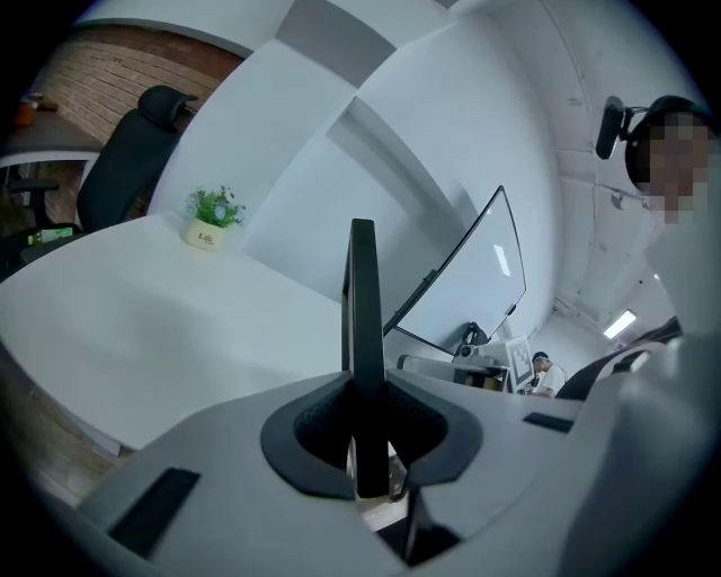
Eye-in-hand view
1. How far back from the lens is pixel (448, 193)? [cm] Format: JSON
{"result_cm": 71.7}
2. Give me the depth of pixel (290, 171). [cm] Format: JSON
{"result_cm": 50.7}
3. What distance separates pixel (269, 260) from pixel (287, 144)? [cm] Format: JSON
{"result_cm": 49.7}
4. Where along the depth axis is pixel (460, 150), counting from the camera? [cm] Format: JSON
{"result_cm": 63.6}
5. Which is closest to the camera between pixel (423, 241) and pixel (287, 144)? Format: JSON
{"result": "pixel (287, 144)"}
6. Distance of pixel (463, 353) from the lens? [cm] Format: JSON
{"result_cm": 23.7}
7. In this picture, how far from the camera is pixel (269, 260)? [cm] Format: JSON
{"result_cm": 73.7}
